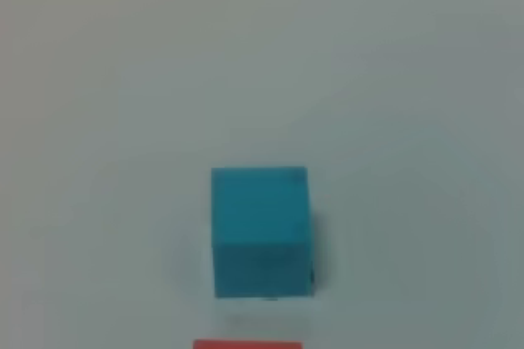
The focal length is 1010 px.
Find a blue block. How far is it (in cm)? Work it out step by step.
Position in the image: (262, 220)
Opposite edges: (260, 169), (263, 297)
Size in the image = sqrt((263 - 260)^2 + (297 - 169)^2) = 128 px
True size ≈ 5.4 cm
Distance from the camera = focal length * true size / size in the image = 1010 * 5.4 / 128 = 42.6 cm
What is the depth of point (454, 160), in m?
0.489
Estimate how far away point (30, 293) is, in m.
0.421
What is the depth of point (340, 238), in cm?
45.3
